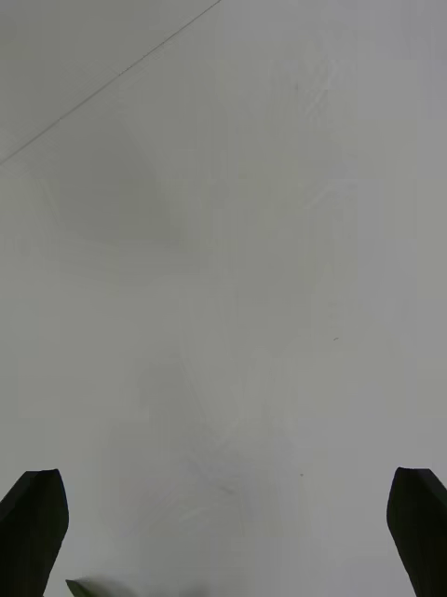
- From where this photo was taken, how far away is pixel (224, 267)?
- About 23 centimetres from the camera.
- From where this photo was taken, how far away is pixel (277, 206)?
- About 22 centimetres from the camera.
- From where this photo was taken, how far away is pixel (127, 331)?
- About 25 centimetres from the camera.
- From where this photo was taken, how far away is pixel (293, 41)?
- About 20 centimetres from the camera.
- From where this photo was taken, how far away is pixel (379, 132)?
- About 20 centimetres from the camera.
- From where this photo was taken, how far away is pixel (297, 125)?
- About 20 centimetres from the camera.
